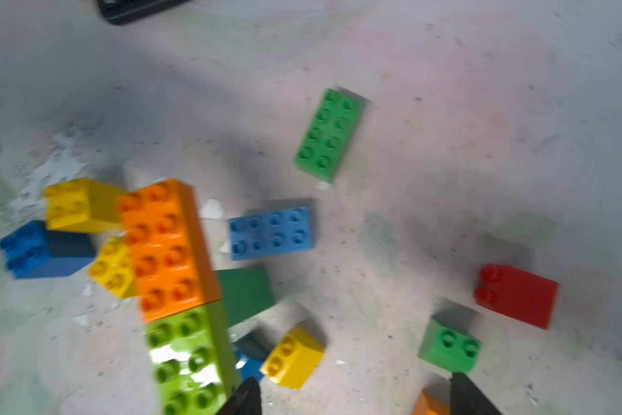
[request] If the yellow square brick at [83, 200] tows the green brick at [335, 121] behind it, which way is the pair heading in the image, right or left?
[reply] left
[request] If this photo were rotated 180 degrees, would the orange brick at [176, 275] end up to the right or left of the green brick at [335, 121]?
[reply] right
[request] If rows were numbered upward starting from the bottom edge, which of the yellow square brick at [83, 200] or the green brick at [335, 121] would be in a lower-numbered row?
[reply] the yellow square brick
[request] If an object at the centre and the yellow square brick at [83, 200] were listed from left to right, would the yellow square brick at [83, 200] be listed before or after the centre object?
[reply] before
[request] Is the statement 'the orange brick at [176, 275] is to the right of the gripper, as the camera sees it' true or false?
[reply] false
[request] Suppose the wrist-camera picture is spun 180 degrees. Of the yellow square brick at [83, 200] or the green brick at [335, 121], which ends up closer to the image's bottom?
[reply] the green brick
